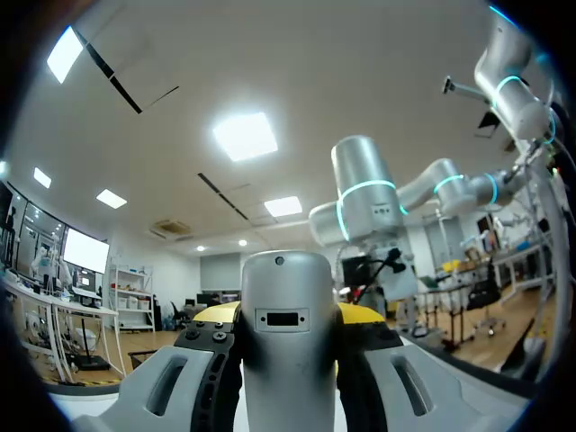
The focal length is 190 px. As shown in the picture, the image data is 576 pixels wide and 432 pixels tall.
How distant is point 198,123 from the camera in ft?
5.414

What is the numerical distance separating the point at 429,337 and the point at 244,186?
3136mm

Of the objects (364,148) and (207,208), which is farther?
(207,208)

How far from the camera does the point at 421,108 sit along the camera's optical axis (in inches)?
61.78

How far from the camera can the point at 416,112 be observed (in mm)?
1641

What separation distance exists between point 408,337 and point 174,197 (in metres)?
3.437

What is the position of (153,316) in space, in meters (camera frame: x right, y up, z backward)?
(-3.385, -2.282, -3.311)

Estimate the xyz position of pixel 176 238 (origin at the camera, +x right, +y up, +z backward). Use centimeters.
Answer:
(-306.8, -40.7, -439.7)

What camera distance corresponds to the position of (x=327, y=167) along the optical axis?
265.3 cm

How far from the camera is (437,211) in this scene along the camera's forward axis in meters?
3.813

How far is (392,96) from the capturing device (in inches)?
59.21

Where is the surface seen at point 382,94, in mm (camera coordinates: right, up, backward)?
(944, 1336, -1499)

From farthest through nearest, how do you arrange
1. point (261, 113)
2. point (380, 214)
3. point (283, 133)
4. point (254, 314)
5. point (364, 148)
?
point (283, 133)
point (261, 113)
point (364, 148)
point (380, 214)
point (254, 314)

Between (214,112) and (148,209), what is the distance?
257.3 cm

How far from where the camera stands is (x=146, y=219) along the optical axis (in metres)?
3.265

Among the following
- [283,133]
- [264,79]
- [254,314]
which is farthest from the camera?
[283,133]

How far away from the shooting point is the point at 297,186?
3.049m

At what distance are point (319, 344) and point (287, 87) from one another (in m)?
1.905

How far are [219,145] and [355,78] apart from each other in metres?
1.657

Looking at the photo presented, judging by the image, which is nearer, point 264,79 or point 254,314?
point 254,314

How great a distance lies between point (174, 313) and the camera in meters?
4.182

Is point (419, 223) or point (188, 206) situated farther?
point (419, 223)

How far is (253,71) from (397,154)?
7.260 ft
